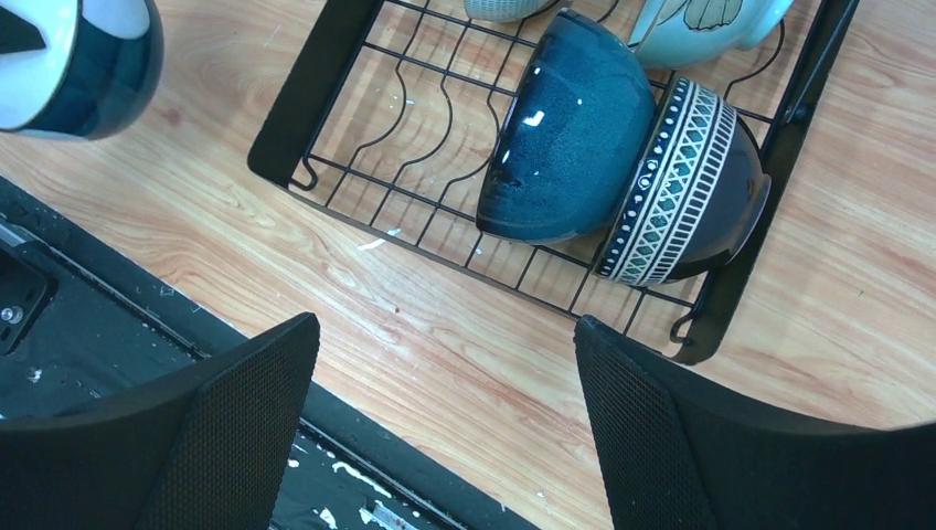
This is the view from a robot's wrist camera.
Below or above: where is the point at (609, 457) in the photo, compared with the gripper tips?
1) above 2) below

2) below

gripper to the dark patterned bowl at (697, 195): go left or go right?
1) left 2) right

2) right

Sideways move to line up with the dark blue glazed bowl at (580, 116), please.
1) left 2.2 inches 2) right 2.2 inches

2) right 2.2 inches

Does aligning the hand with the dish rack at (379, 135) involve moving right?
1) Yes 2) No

2) No

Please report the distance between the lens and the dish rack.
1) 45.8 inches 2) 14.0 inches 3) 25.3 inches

2) 14.0 inches

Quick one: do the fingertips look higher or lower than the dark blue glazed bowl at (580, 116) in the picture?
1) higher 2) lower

2) lower

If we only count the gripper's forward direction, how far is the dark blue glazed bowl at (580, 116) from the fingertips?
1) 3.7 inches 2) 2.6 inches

1) 3.7 inches

